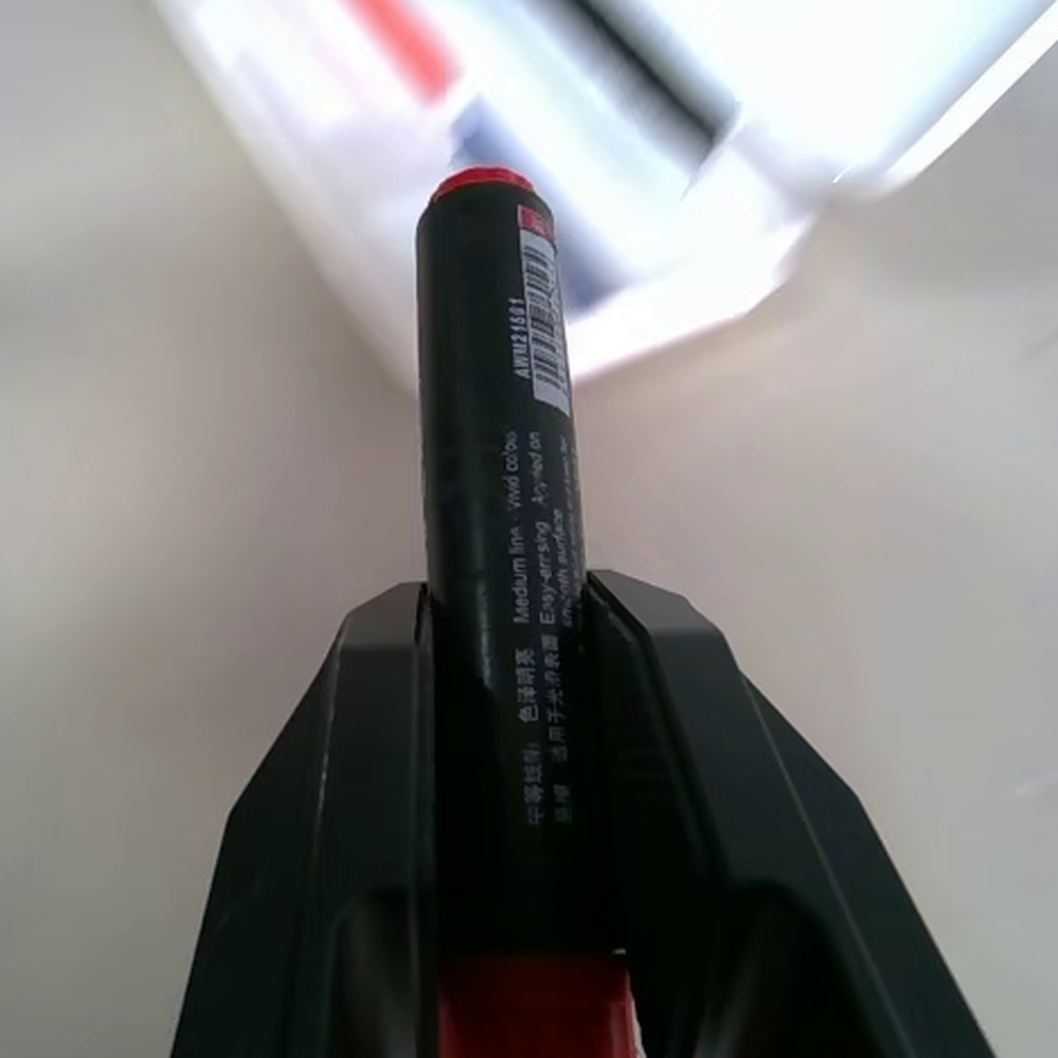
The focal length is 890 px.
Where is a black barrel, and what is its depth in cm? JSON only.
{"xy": [518, 813], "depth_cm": 7.6}
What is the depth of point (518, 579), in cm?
8.5
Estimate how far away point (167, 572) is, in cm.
14.4
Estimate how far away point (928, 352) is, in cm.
16.7
